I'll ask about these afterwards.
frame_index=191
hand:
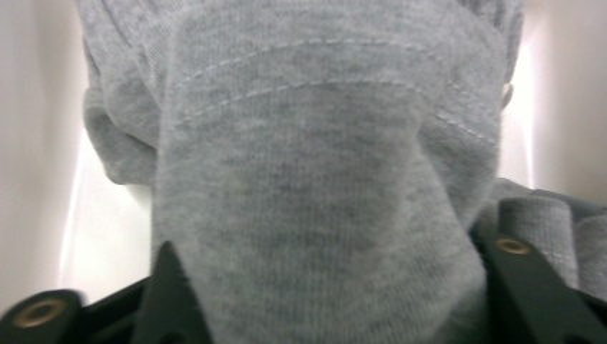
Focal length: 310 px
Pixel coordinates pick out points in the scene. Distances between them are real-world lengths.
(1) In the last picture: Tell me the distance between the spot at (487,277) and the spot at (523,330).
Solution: Between the spot at (487,277) and the spot at (523,330), the distance is 0.6 in.
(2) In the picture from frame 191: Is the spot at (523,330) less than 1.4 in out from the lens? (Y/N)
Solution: N.
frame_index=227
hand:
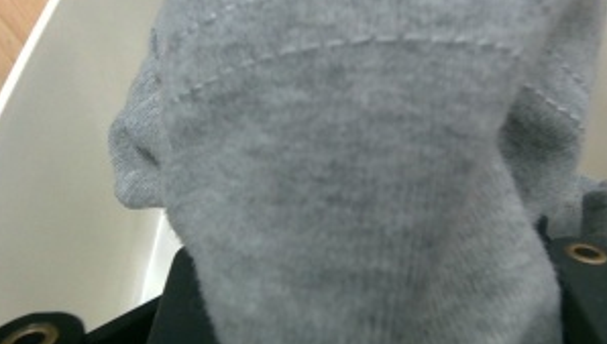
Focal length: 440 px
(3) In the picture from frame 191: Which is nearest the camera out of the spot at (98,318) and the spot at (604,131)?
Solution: In the comparison between the spot at (98,318) and the spot at (604,131), the closer to the camera is the spot at (98,318).
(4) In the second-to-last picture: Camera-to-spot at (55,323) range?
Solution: Looking through the camera, the spot at (55,323) is about 2.3 in away.
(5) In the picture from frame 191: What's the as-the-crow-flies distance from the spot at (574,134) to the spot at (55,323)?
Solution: The actual distance between the spot at (574,134) and the spot at (55,323) is close to 7.5 in.
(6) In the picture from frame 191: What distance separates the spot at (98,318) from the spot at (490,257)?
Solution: A straight line from the spot at (98,318) to the spot at (490,257) would be 3.4 in long.
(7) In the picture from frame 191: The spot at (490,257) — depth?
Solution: Seen from the camera, the spot at (490,257) lies at a depth of 2.7 in.
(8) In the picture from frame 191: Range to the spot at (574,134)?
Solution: The z-distance from the camera to the spot at (574,134) is 5.4 in.
